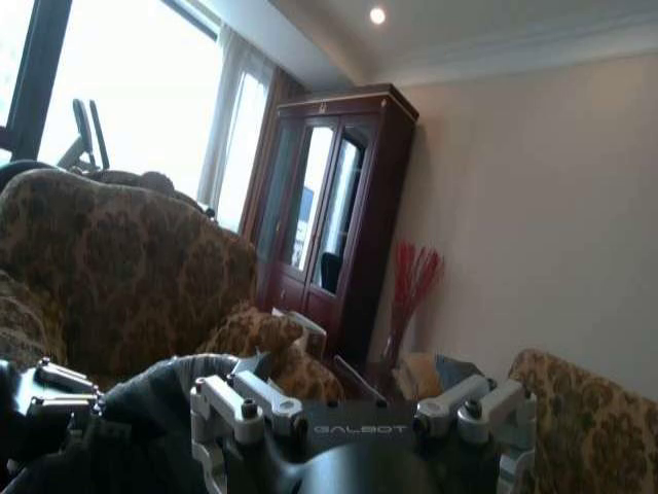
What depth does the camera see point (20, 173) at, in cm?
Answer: Roughly 124.0 centimetres from the viewpoint.
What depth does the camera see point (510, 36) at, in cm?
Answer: Roughly 240.5 centimetres from the viewpoint.
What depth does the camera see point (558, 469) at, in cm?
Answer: Roughly 152.9 centimetres from the viewpoint.
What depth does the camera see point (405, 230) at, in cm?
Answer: Roughly 281.4 centimetres from the viewpoint.
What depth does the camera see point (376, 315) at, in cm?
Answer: Roughly 289.3 centimetres from the viewpoint.
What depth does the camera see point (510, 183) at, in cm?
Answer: Roughly 227.5 centimetres from the viewpoint.
